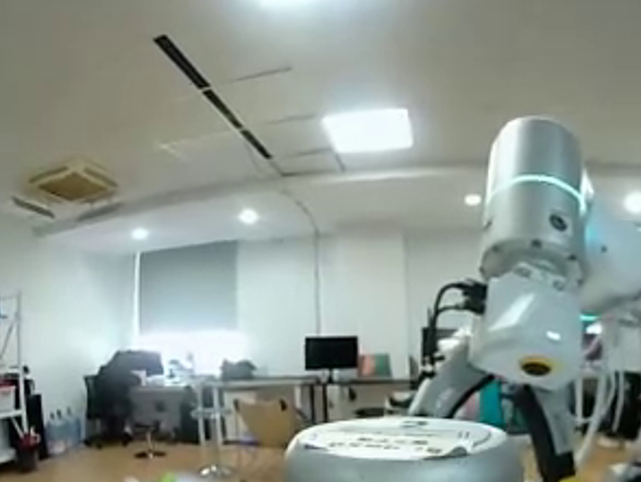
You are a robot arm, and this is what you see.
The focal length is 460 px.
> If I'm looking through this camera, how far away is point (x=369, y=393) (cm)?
470.7 centimetres, roughly.
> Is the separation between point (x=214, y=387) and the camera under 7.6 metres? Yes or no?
yes
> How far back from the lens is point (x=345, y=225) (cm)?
It's 533.4 centimetres away.
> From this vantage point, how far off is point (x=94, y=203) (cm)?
That's 440.5 centimetres.
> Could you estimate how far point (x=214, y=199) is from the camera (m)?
Looks like 4.395 metres.
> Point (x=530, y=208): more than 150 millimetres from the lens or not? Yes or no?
yes
